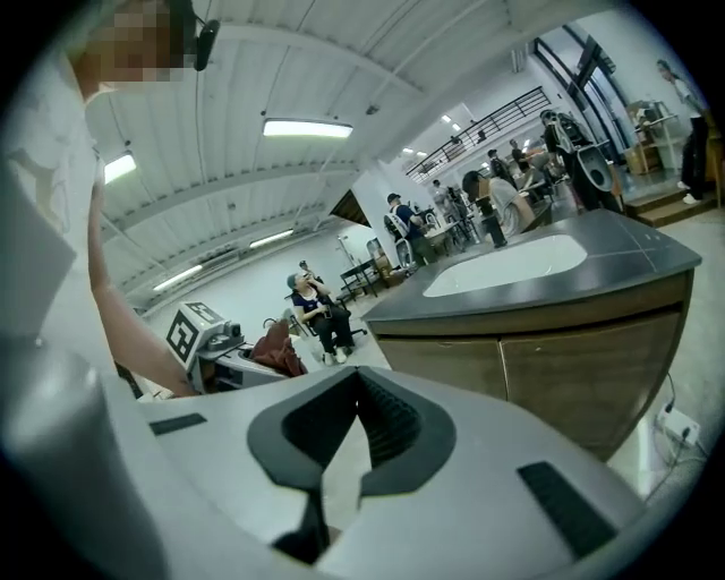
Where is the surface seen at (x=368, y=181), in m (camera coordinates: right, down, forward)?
(0.180, -2.292, 3.403)

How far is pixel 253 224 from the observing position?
3.446m

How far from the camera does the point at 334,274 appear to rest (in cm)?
502.5

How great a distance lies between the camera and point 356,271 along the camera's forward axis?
13.589 ft

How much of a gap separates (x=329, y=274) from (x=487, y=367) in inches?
188.79

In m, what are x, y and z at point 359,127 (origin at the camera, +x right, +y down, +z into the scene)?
(-0.013, -2.582, 2.183)

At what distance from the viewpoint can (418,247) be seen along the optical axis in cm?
246.7

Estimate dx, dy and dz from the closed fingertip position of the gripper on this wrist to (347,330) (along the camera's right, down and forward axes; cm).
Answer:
(-15.2, 47.2, 189.9)

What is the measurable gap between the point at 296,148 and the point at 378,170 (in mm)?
1693

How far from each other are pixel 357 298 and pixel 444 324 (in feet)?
13.935

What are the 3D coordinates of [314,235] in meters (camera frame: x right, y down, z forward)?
(-1.381, -1.539, 4.911)

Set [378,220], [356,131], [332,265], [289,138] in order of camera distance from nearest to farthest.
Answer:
1. [289,138]
2. [356,131]
3. [378,220]
4. [332,265]

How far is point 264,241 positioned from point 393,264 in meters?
3.221

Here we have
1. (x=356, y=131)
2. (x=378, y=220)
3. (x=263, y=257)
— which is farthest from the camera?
(x=263, y=257)

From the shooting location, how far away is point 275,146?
1.820 metres

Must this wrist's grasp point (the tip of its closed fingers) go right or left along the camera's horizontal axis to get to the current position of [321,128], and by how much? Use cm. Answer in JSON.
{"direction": "left", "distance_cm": 46.1}

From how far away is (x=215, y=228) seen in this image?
266.2 centimetres

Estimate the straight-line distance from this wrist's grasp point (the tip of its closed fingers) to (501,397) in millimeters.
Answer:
498

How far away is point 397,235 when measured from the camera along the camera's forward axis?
2.505 metres

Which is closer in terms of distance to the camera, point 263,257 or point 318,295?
point 318,295

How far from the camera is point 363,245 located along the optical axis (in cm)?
510.3

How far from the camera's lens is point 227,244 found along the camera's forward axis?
312.5cm

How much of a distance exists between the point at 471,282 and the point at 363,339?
6.129 ft

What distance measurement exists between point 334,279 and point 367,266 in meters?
1.302

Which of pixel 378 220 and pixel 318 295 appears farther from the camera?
pixel 378 220

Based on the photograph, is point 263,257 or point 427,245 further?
point 263,257

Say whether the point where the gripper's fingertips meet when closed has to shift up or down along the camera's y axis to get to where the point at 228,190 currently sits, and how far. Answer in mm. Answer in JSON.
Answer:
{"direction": "up", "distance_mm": 1387}
